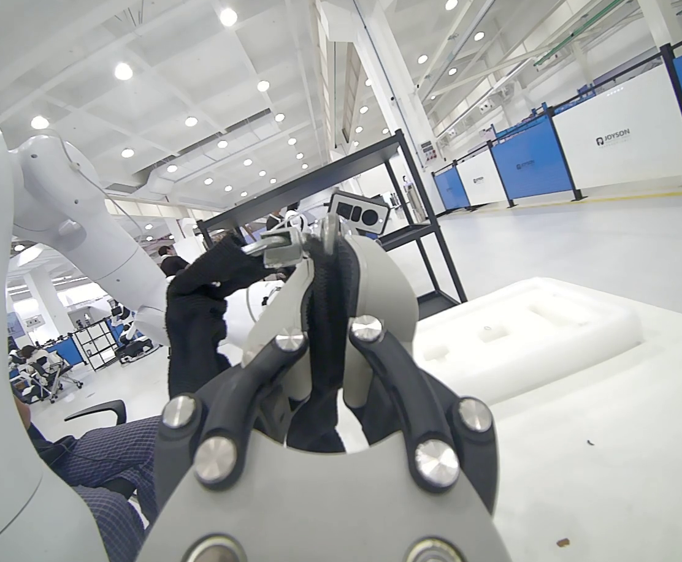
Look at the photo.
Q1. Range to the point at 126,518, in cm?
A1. The camera is 60.6 centimeters from the point at 126,518.

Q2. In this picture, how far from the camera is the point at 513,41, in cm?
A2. 548.7 centimeters from the camera.

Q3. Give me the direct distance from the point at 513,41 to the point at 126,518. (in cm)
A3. It's about 828.7 centimeters.

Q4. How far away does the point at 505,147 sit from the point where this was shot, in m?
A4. About 4.290 meters from the camera.

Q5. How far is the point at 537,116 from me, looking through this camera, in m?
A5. The point at 537,116 sits about 3.560 meters away.

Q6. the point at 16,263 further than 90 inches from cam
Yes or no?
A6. Yes

